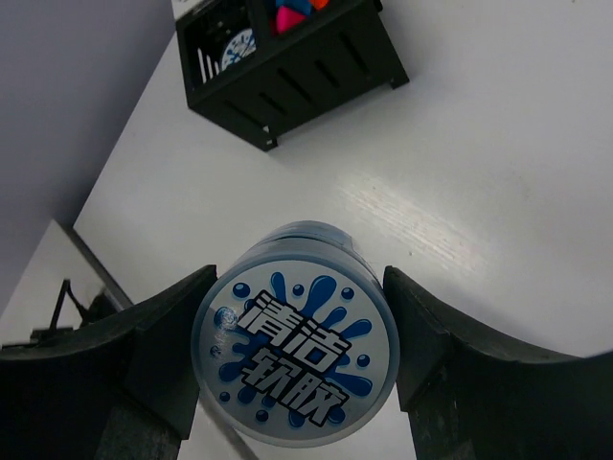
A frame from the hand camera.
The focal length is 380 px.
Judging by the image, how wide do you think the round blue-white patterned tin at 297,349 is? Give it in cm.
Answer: 6.1 cm
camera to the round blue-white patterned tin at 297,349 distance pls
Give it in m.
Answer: 0.108 m
